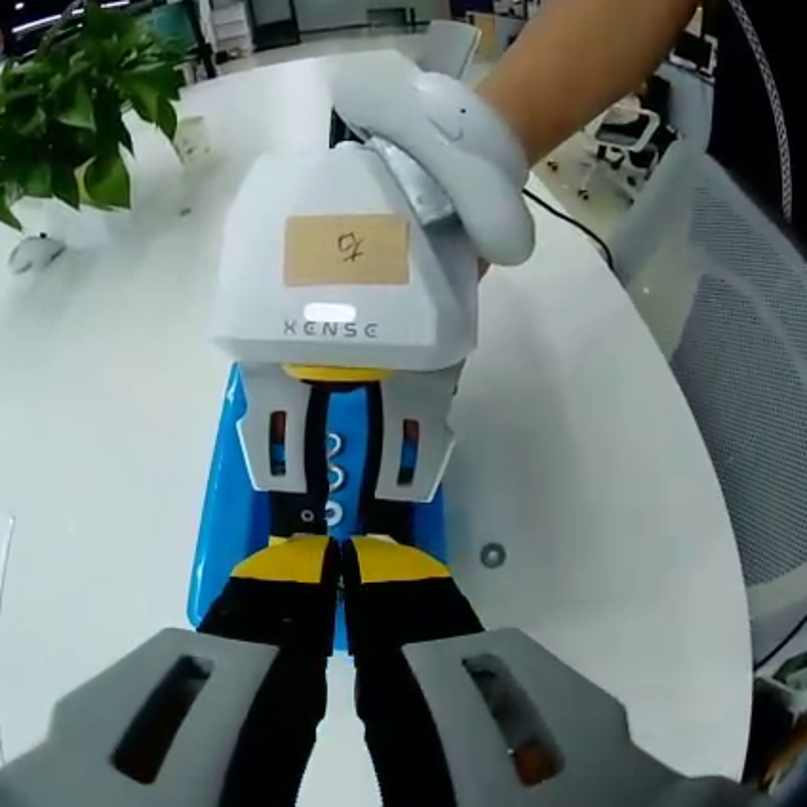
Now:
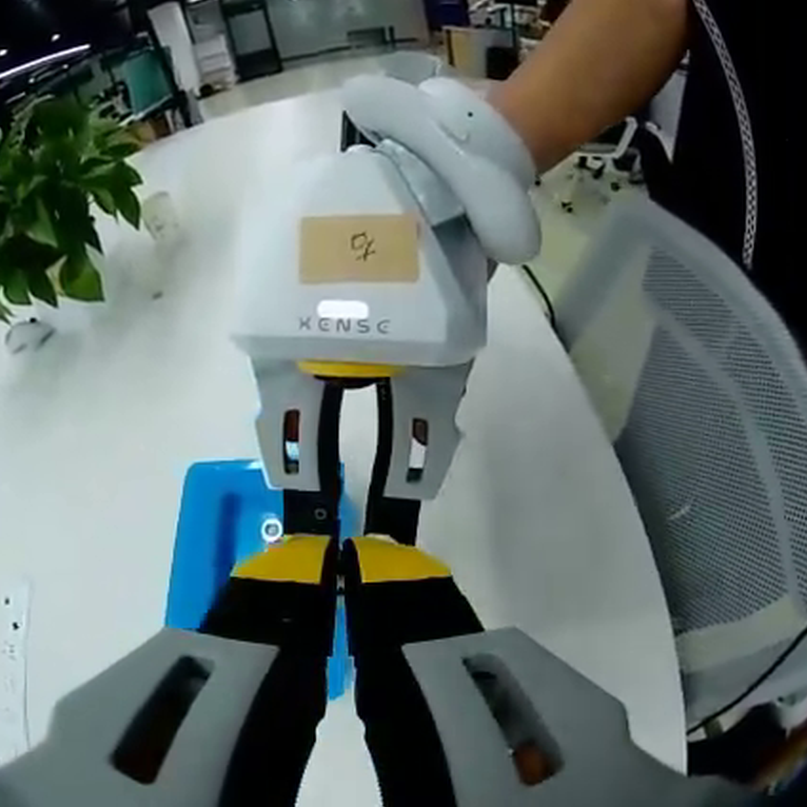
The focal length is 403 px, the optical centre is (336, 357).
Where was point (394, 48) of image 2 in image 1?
[414, 30]
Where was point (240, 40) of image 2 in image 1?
[260, 10]
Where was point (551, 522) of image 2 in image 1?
[630, 448]
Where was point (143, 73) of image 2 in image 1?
[170, 23]
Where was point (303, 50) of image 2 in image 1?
[322, 24]
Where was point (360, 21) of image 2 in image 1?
[382, 1]
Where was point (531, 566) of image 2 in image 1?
[617, 492]
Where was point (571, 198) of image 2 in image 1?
[587, 188]
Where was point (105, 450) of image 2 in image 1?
[119, 363]
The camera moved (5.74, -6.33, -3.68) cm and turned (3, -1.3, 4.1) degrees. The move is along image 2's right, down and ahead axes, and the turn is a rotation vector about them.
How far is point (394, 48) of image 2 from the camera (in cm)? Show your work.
Match in image 1: (414, 30)
Lens distortion: too large to triangulate
Depth by eye ≈ 485.4 cm
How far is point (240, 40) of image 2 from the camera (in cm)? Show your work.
Match in image 1: (260, 10)
Lens distortion: too large to triangulate
Depth by eye ≈ 466.6 cm
